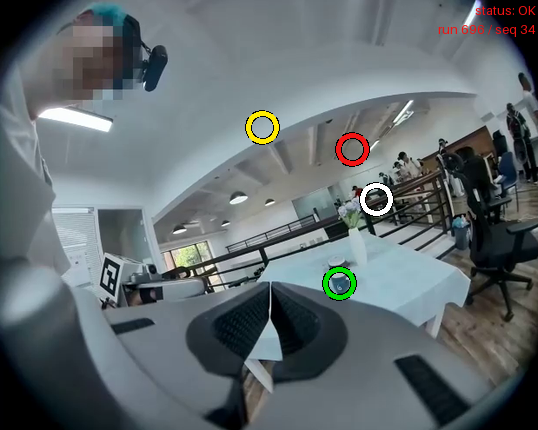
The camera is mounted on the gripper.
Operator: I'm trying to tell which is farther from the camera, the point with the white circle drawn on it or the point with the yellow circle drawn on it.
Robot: The point with the yellow circle drawn on it
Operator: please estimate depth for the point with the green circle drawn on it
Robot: 0.5 m
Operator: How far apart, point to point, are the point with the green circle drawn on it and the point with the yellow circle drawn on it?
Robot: 1.8 m
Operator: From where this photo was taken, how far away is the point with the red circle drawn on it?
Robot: 5.2 m
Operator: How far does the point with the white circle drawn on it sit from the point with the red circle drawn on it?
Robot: 5.7 m
